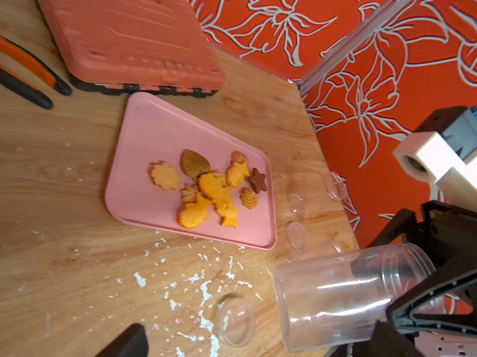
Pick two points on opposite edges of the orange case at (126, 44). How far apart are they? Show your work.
True size ≈ 26.2 cm
Opposite edges: (57, 44), (209, 44)
Size in the image = 209 − 57 = 152 px
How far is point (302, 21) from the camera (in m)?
0.66
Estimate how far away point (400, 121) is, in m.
0.71
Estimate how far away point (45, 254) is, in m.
0.26
